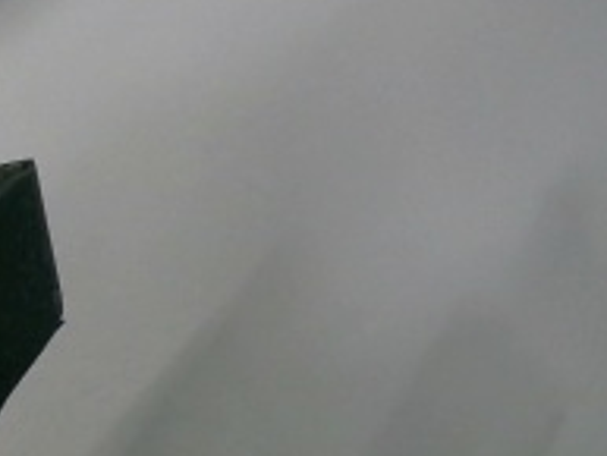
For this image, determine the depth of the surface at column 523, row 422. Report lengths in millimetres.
117 mm or so.

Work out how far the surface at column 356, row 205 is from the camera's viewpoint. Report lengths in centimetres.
Roughly 13.8 cm.

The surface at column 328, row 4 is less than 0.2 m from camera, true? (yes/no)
yes

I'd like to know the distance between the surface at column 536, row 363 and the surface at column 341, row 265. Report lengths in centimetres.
About 4.0 cm, straight-line.

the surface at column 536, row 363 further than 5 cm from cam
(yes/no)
yes

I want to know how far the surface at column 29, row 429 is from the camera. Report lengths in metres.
The surface at column 29, row 429 sits about 0.125 m away.

